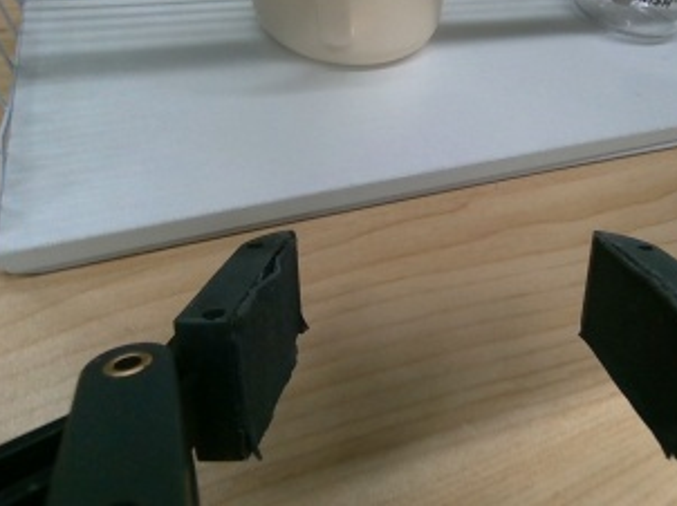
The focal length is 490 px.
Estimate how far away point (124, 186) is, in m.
0.156
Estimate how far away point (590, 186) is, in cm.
20.6
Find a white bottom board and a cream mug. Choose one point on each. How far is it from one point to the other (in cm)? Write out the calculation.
White bottom board: pixel (258, 137), depth ≈ 17.7 cm
Cream mug: pixel (353, 14), depth ≈ 18.8 cm
Gap in the image plane ≈ 6.0 cm
Depth gap = 18.8 - 17.7 = 1.1 cm
Total distance = √(gap in the image plane² + depth gap²) = √(6.0² + 1.1²) = 6.1 cm
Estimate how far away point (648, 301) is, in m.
0.078
